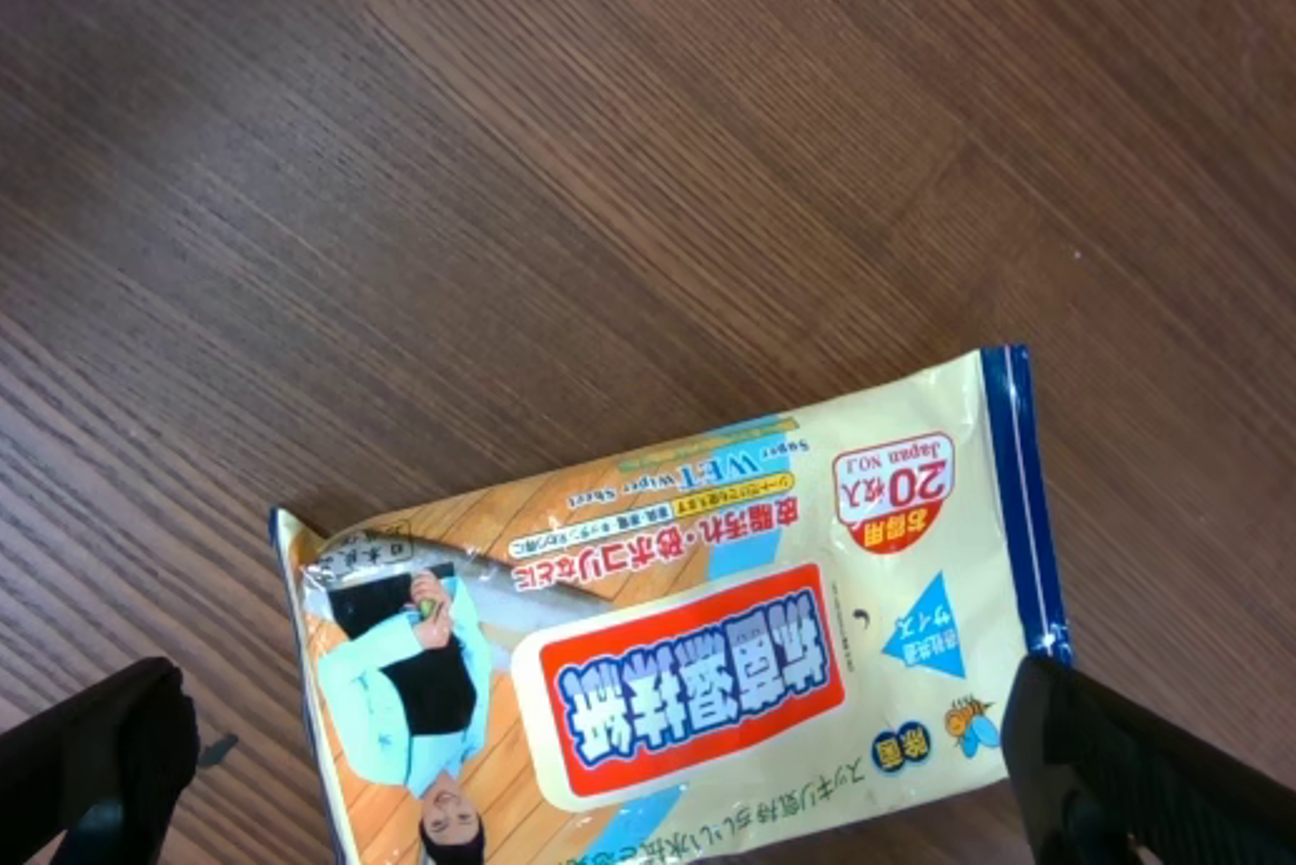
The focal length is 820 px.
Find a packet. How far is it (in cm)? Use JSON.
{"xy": [663, 653], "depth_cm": 21.4}
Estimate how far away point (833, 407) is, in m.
0.24
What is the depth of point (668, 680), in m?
0.21
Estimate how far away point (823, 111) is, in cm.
24.7
